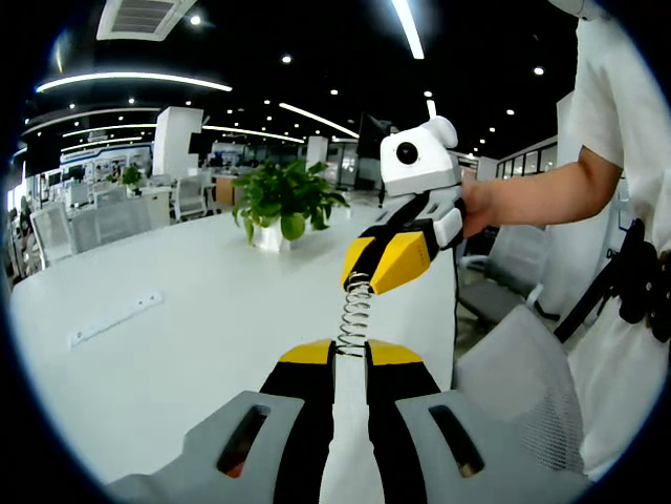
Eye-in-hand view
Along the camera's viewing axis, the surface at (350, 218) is 1295 mm out.
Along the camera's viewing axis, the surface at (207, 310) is 382 mm out.
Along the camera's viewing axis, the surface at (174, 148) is 3647 mm out.
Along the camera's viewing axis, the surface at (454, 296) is 562 mm out.
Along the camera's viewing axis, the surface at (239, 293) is 462 mm out.
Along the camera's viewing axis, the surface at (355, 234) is 1003 mm out.
